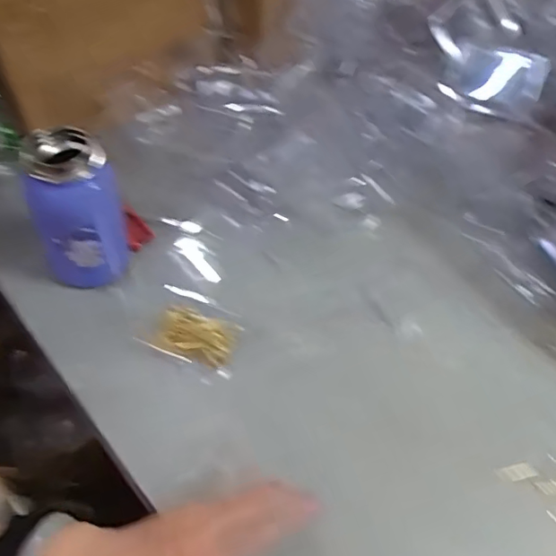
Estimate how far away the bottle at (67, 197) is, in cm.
49.0
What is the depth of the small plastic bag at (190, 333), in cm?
50.0
